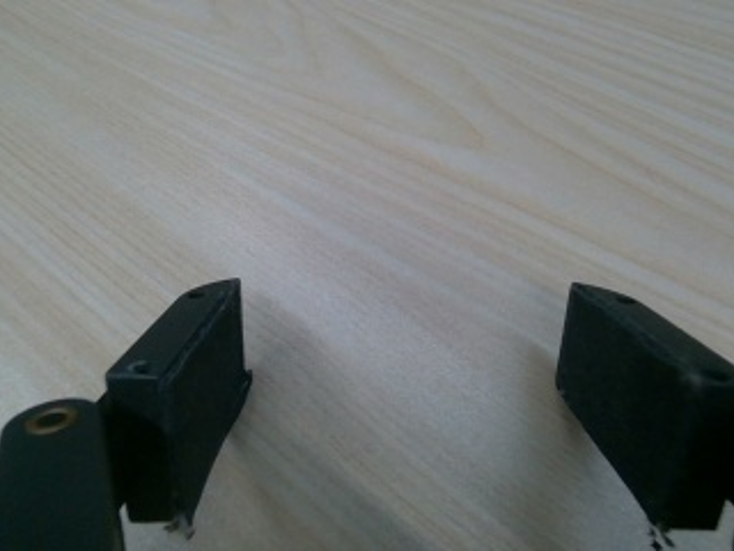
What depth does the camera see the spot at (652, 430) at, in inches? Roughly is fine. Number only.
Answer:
3
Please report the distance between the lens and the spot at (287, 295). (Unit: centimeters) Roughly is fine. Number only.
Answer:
12
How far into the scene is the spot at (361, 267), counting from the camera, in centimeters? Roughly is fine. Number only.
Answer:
12
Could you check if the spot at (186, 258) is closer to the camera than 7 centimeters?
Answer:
no
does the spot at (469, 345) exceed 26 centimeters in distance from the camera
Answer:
no
